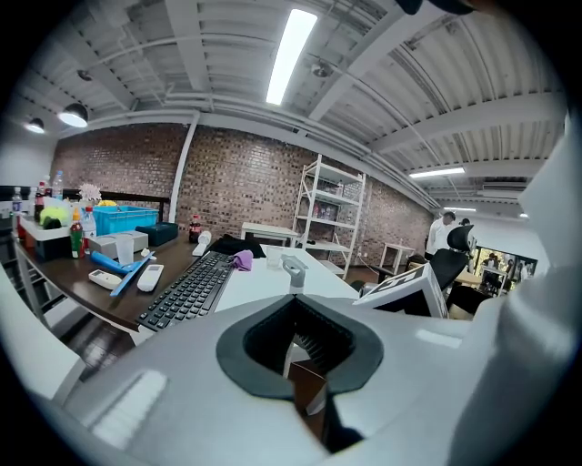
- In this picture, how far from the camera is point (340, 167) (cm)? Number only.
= 270.7
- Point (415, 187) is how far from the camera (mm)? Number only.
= 3202
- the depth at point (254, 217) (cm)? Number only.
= 229.5
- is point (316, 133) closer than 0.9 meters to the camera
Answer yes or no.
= no
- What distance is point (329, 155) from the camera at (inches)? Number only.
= 100.8
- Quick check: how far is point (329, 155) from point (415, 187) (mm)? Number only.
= 3014
